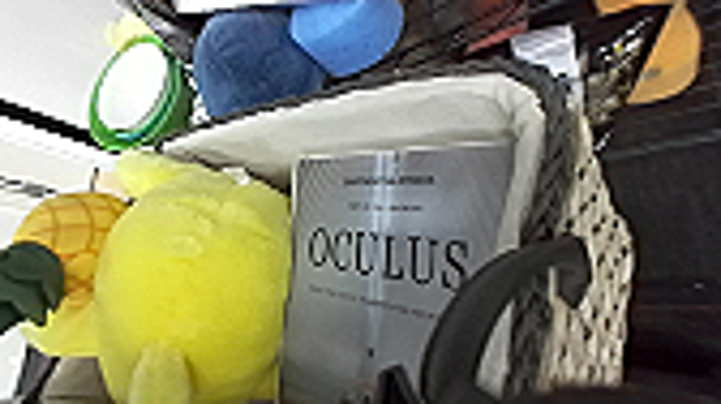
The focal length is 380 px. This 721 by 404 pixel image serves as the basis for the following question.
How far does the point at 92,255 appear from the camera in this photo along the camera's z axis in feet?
0.89

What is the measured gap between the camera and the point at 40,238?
0.857 feet

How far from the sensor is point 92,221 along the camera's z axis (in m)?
0.28

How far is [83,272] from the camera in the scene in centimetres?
26.4
